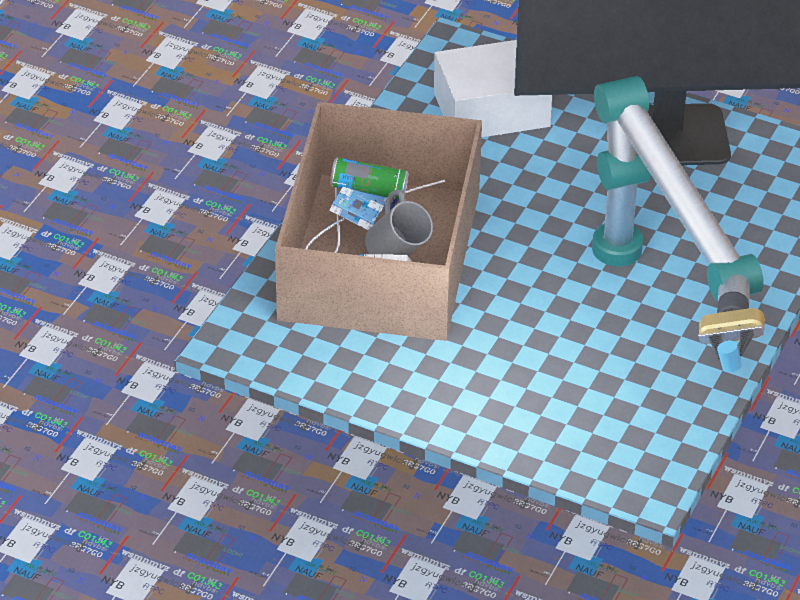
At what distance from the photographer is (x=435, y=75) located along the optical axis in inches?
218.14

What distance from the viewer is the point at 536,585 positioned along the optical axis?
563.5 cm

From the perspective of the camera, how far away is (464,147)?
529.8 centimetres

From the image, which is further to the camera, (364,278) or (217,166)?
(217,166)

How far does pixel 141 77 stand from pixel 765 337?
213.7 cm

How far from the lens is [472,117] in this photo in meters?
5.45

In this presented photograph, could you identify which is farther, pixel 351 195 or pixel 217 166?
pixel 217 166

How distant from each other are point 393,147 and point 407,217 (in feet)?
0.80

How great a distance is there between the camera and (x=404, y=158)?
5.34 meters

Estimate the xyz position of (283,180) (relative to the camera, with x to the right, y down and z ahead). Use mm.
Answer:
(-258, -265, 6491)

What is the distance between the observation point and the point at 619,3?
5.26 metres

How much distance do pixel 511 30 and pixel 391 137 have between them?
164.1 centimetres

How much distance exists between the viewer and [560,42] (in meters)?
5.32

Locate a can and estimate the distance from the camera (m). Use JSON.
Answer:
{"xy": [368, 177], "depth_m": 5.170}

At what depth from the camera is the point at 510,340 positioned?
508.9cm

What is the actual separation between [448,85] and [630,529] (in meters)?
1.05

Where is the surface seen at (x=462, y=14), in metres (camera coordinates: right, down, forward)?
(0.148, -0.676, 6.934)

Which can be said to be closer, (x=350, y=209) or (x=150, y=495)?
(x=350, y=209)
